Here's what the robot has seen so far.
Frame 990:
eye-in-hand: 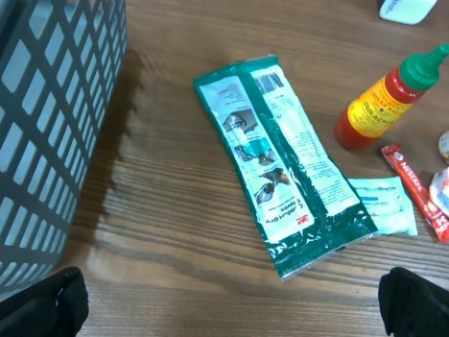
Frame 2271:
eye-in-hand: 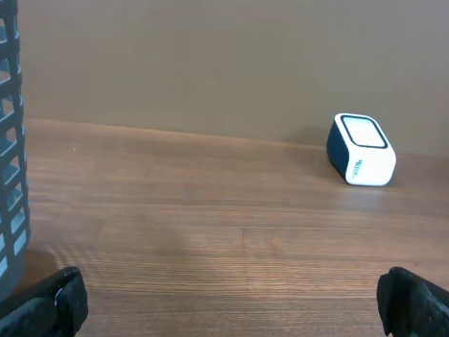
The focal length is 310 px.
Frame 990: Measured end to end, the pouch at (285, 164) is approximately 29.4 cm.
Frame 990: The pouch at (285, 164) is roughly 11.9 cm across.
